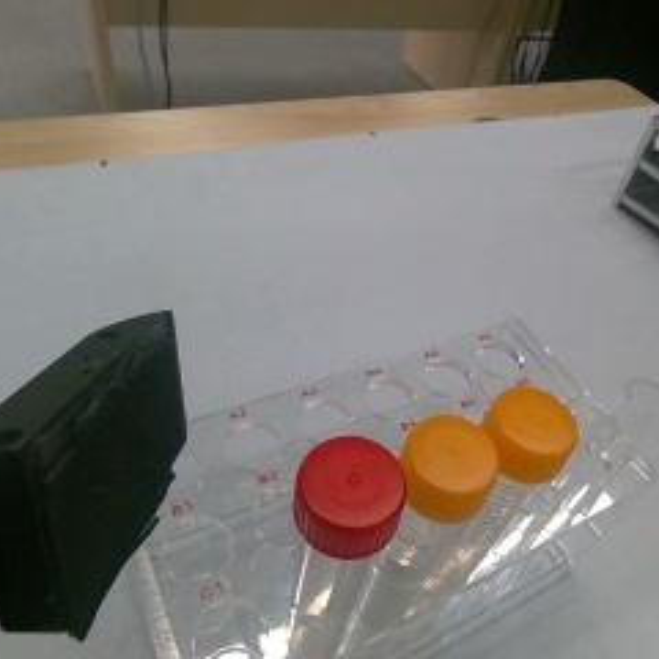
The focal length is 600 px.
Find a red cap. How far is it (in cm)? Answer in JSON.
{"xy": [350, 479], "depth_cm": 11.0}
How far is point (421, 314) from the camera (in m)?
0.335
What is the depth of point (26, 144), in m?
0.415
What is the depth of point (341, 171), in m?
0.424
